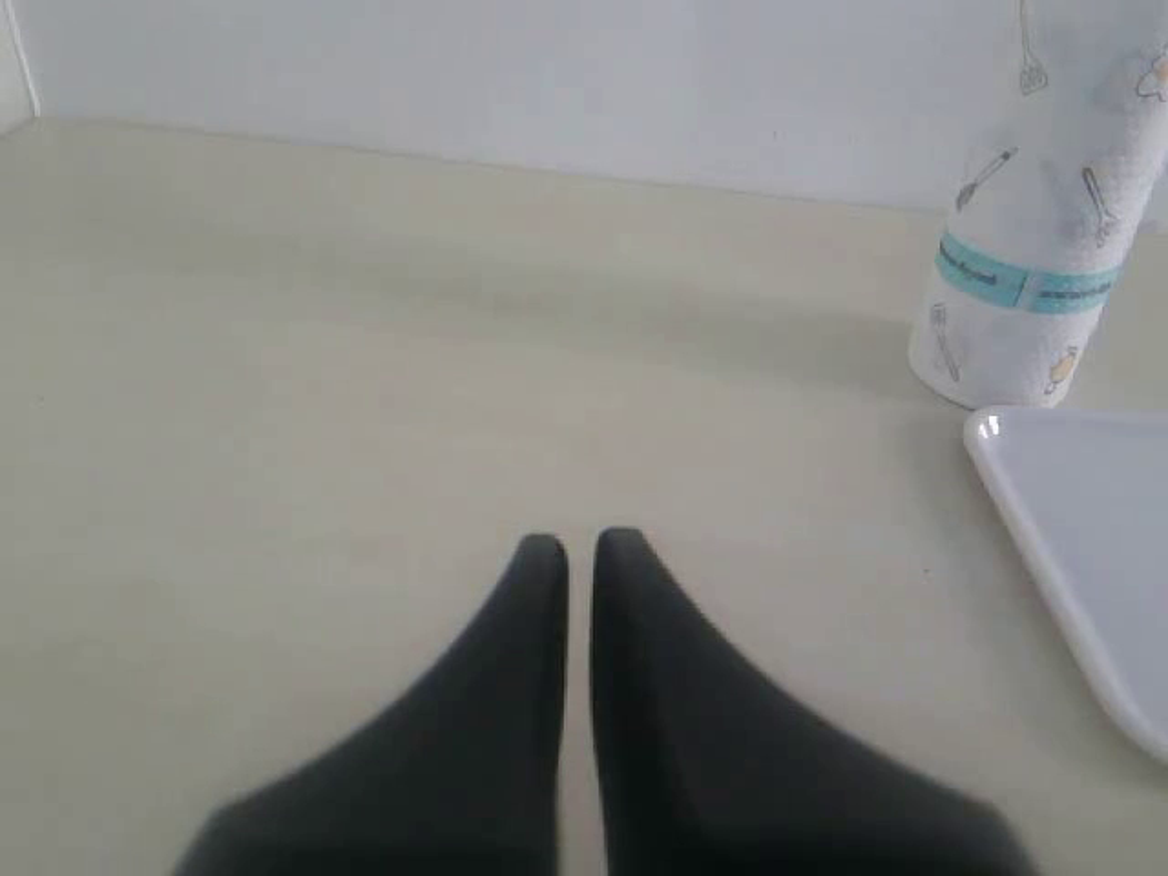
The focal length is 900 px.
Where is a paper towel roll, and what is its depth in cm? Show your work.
Position in the image: (1042, 256)
Edges: (974, 174), (1137, 227)
Size in the image = sqrt((1137 - 974)^2 + (227 - 174)^2) = 171 px
Actual size ≈ 7.3 cm
Distance = focal length * actual size / size in the image = 900 * 7.3 / 171 = 38.4 cm
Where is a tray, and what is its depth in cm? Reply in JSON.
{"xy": [1094, 548], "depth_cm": 35.5}
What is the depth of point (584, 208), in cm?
59.5
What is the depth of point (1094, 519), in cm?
36.9
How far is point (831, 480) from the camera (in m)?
0.383
